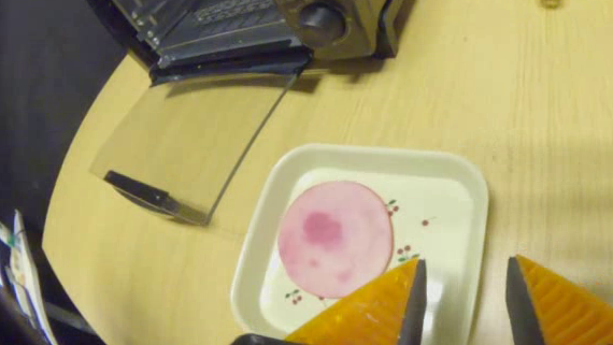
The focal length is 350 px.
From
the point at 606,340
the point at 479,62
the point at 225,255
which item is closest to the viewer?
the point at 606,340

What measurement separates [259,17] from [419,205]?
0.952ft

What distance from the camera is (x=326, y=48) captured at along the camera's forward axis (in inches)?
9.85

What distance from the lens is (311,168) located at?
0.25m

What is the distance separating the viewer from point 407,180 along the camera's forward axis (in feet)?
0.67

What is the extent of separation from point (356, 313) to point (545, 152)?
14.5cm

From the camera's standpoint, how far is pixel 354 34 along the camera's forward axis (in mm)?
225

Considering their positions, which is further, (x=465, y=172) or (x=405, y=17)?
(x=405, y=17)

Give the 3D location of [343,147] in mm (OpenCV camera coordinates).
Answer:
(25, -18, 227)

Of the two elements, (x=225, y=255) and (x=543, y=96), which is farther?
(x=225, y=255)

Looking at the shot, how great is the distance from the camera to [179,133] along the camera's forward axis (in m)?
0.38

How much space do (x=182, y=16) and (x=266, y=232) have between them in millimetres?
370

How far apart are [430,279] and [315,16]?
7.69 inches

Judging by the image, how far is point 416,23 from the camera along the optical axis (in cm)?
27.1

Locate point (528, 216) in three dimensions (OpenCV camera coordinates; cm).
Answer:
(11.1, 3.0, 15.0)

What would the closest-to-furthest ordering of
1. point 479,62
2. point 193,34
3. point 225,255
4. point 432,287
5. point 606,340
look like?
point 606,340
point 432,287
point 479,62
point 225,255
point 193,34

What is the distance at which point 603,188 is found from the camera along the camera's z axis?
130 millimetres

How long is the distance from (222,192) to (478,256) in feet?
0.69

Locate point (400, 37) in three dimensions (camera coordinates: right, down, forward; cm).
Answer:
(7.5, -13.4, 27.1)

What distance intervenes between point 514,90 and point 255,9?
0.31m

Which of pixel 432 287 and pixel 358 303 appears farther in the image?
pixel 432 287

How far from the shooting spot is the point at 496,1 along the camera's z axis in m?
0.23

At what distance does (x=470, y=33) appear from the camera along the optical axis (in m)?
0.23
